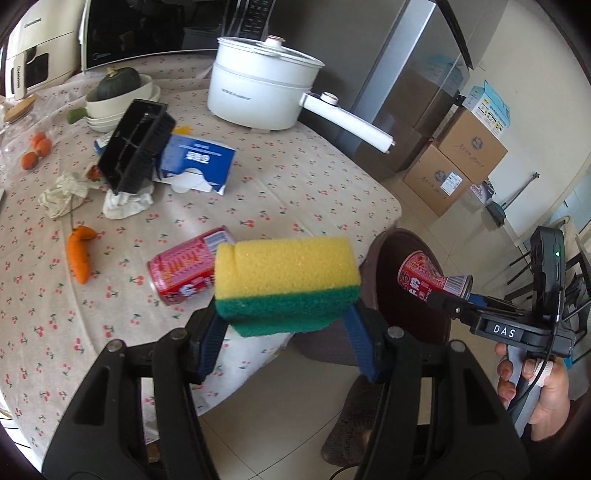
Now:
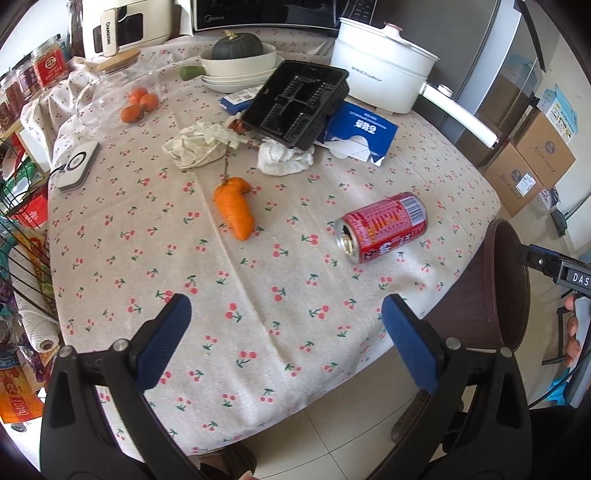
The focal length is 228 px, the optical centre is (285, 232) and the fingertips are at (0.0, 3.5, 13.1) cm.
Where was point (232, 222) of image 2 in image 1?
[74, 269]
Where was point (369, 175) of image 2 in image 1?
[208, 207]
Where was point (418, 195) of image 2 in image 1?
[264, 221]
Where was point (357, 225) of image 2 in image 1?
[154, 268]
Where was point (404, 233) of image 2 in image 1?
[207, 273]
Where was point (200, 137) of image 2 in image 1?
[59, 189]
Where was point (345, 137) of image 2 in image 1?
[179, 172]
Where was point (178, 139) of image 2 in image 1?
[44, 194]
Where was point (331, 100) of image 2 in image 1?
[150, 140]
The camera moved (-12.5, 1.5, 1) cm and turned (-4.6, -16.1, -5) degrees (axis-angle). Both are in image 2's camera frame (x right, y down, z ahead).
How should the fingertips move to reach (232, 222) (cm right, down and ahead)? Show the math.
Same point in image 1: (74, 269)
Lens distortion: too large to triangulate
Estimated depth ≈ 20.9 cm
Right of the camera = (x − centre x) × depth ÷ focal length = (232 − 285) × 20.9 ÷ 228 = -4.9 cm
Down from the camera = (y − centre y) × depth ÷ focal length = (222 − 232) × 20.9 ÷ 228 = -0.9 cm
From the fingertips = (right, down, depth) − fingertips = (-4.9, -0.9, 20.9) − (0.0, 3.5, 13.1) = (-4.9, -4.4, 7.8) cm
Between the fingers? no
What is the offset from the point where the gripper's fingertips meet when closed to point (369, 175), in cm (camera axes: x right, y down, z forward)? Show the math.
Same point in image 1: (208, 207)
Lens distortion: too large to triangulate
Estimated depth ≈ 27.9 cm
Right of the camera ≈ 11.0 cm
Down from the camera ≈ -7.5 cm
From the fingertips = (right, down, depth) − fingertips = (11.0, -7.5, 27.9) − (0.0, 3.5, 13.1) = (11.0, -11.0, 14.8) cm
Between the fingers? no
